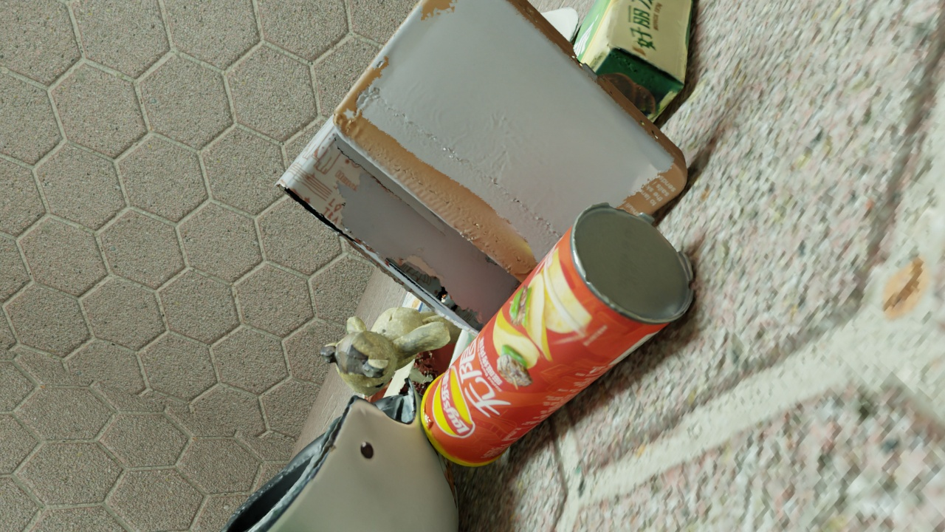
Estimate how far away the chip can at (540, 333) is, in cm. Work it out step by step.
Edge pixels: (660, 232), (439, 453)
Actual span across the line of sight ≈ 18.7 cm
Span in pixels = √((660 − 439)² + (453 − 232)²) = 313 px
Focal length ≈ 680 px
Depth = focal length × actual span ÷ span in pixels = 680 × 18.7 ÷ 313 = 40.6 cm
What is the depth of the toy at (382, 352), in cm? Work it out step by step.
Edge pixels: (344, 381), (442, 316)
Actual span across the line of sight ≈ 10.3 cm
Span in pixels = √((442 − 344)² + (381 − 316)²) = 118 px
Depth = focal length × actual span ÷ span in pixels = 680 × 10.3 ÷ 118 = 59.4 cm
